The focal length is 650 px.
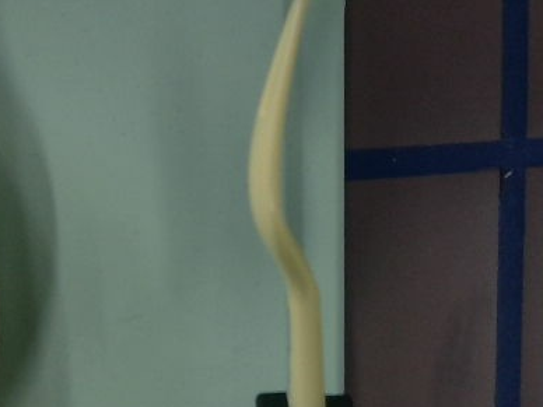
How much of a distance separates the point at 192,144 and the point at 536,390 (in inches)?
5.89

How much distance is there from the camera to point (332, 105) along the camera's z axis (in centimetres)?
19.6

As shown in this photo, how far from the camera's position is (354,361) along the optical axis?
0.695 ft

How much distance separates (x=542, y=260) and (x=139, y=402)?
0.14m

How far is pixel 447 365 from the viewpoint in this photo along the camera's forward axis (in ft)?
0.72

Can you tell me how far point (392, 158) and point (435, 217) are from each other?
0.97 inches

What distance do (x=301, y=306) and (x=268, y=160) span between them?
0.04 meters

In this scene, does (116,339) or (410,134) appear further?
(410,134)

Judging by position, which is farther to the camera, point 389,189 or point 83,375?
point 389,189

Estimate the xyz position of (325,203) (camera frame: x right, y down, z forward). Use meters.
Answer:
(0.016, 0.000, 0.197)

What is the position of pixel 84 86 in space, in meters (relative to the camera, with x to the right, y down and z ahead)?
(-0.053, -0.033, 0.182)

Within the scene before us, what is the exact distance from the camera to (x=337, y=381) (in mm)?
196

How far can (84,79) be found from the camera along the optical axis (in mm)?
182

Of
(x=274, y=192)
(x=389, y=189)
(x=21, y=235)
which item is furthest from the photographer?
(x=389, y=189)

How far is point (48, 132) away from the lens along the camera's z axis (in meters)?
0.18

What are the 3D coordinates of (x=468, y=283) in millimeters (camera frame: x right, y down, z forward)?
(66, 27, 220)

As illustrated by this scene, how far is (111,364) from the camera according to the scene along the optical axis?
0.19 meters

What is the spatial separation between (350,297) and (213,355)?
4.8 cm

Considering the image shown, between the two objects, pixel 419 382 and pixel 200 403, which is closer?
pixel 200 403

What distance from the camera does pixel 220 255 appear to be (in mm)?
196

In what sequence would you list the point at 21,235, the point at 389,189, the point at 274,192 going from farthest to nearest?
the point at 389,189 > the point at 21,235 > the point at 274,192

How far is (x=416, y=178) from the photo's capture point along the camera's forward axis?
0.21m

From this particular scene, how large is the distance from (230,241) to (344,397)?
6.0 centimetres
